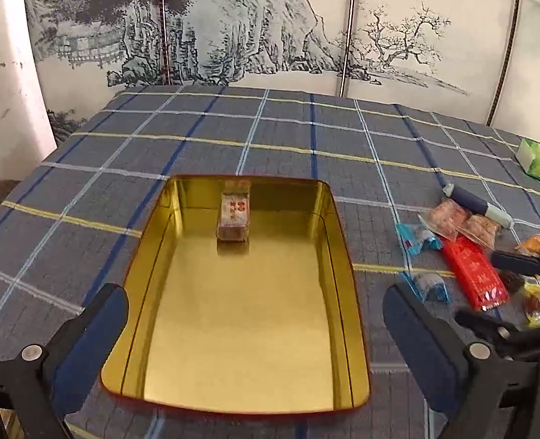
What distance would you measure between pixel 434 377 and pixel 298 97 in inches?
26.52

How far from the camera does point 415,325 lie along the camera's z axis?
0.083 metres

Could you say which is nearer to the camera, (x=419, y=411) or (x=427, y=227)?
(x=419, y=411)

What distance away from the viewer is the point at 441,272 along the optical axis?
0.996 feet

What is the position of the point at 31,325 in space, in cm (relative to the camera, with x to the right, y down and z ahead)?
(-22.7, 10.8, 21.9)

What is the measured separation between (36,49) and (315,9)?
0.876 metres

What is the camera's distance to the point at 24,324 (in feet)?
0.713

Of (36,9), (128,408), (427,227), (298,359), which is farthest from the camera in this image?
(36,9)

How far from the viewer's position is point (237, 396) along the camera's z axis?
0.206 m

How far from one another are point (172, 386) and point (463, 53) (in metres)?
0.968

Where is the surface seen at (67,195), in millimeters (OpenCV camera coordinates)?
(-281, -28, 362)

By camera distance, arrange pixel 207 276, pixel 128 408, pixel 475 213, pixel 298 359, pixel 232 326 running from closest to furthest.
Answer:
pixel 128 408 < pixel 298 359 < pixel 232 326 < pixel 207 276 < pixel 475 213

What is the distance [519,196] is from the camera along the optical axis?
1.397 ft

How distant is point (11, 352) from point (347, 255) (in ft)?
1.064

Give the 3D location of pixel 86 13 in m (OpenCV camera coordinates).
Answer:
(-0.522, -0.581, 0.615)

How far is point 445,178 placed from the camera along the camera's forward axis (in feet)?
1.452

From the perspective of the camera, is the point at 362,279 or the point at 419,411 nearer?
the point at 419,411

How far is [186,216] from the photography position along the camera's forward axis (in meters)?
0.346

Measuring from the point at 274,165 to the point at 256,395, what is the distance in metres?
0.313

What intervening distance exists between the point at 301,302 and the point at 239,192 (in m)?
0.140

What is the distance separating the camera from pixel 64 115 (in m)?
0.844

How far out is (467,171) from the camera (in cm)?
47.1

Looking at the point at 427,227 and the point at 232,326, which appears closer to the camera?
the point at 232,326
